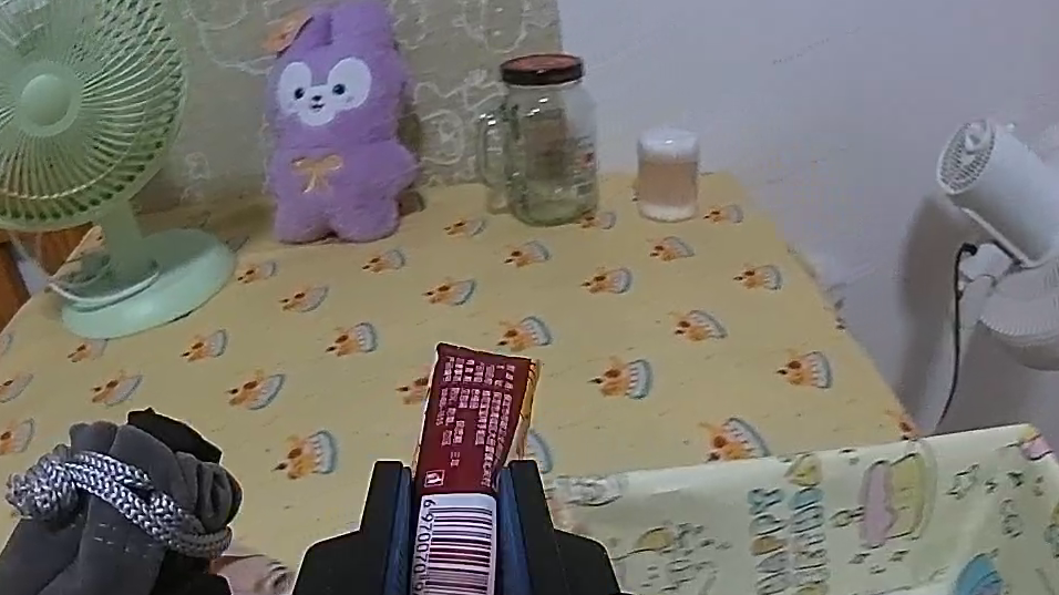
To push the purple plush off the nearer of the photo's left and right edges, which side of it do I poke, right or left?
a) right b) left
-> a) right
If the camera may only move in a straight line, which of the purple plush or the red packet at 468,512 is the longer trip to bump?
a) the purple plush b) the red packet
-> a) the purple plush
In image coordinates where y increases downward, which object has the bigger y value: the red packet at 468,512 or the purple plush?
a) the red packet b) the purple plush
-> a) the red packet
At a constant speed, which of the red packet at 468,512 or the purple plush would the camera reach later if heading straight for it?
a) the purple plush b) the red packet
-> a) the purple plush
